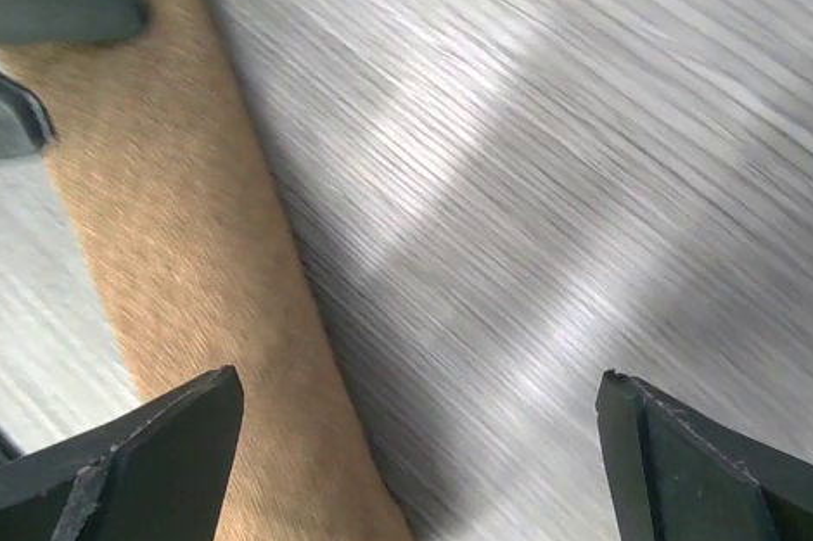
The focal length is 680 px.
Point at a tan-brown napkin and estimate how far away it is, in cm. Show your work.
Pixel: (158, 171)
Edges: (101, 296), (286, 223)
Size in pixels = √((286 - 101)² + (296 - 223)²) = 199 px
Real size ≈ 5.6 cm
Depth = focal length · real size / size in pixels = 680 · 5.6 / 199 = 19.1 cm
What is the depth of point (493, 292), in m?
0.17
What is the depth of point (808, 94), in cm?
13.1
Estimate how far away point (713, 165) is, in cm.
14.2
